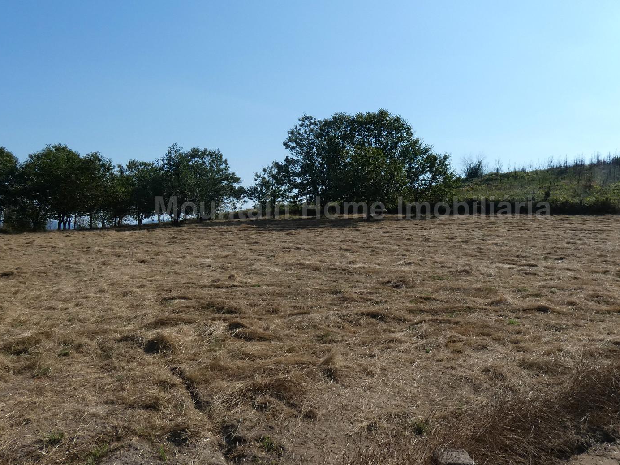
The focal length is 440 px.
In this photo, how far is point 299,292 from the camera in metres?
8.52

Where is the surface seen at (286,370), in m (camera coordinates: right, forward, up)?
(-0.23, 4.75, -1.43)

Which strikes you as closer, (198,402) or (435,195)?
(198,402)

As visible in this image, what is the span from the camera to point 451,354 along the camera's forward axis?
5107 millimetres

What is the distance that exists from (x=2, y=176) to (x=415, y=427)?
1199 inches

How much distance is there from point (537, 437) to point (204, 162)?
28100 mm

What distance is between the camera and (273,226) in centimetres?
2390

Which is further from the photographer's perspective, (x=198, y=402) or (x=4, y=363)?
(x=4, y=363)

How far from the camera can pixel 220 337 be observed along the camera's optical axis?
598cm

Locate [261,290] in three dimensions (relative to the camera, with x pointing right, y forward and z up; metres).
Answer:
(-0.91, 8.77, -1.11)

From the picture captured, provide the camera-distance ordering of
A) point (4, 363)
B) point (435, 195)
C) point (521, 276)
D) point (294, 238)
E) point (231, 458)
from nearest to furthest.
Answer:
point (231, 458) → point (4, 363) → point (521, 276) → point (294, 238) → point (435, 195)

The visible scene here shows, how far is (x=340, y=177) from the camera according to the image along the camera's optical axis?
81.9 ft

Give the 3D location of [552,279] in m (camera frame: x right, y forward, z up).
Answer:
(5.02, 8.83, -0.98)

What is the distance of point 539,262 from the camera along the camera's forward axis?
10839 mm

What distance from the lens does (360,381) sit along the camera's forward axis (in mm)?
4515

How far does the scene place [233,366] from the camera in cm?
487

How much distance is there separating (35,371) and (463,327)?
501 centimetres

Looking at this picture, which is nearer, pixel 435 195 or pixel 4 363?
pixel 4 363

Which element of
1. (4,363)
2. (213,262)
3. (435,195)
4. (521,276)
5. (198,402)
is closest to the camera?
(198,402)

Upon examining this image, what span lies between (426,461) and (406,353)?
2.68 m

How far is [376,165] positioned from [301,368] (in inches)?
799

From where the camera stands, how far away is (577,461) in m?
3.07

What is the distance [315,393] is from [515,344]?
2.70m
